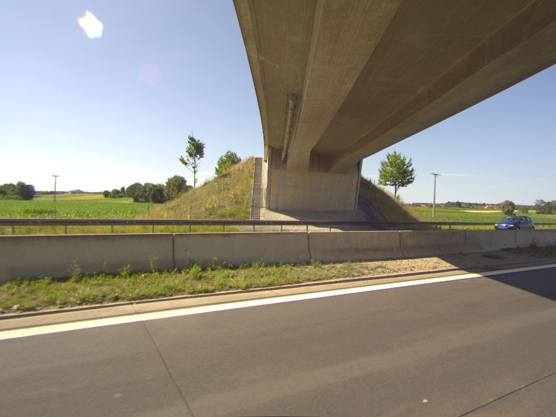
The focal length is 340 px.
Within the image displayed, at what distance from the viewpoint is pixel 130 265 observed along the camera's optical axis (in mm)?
6779

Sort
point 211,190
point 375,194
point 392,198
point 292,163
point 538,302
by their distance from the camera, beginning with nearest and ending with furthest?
point 538,302 < point 292,163 < point 211,190 < point 375,194 < point 392,198

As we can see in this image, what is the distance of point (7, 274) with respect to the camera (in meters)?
5.80

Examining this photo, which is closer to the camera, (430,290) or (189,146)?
(430,290)

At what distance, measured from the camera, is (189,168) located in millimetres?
37371

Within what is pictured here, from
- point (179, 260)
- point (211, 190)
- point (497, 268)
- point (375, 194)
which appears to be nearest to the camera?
point (179, 260)

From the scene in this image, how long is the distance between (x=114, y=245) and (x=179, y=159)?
31.0 metres

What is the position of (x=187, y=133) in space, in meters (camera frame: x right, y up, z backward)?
(-9.72, 7.74, -36.84)

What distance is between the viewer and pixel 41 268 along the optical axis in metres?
6.10

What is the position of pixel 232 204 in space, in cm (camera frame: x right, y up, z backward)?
(-418, 34, -3127)

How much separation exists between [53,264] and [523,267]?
11.6 m

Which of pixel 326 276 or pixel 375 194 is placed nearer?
pixel 326 276

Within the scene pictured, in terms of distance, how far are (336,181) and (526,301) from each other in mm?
28984

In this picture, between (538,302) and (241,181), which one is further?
(241,181)

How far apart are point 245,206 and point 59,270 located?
81.5 ft

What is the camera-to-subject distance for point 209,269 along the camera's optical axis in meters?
7.18

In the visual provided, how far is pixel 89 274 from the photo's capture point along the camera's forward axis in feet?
20.6

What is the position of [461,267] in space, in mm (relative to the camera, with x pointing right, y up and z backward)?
(5342, -1642, -9921)

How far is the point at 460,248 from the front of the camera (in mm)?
12201

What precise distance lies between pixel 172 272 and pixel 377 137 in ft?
56.1

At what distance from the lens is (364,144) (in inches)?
931

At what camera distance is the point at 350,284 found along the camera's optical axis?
6.86 meters

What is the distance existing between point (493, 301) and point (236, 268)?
4962mm
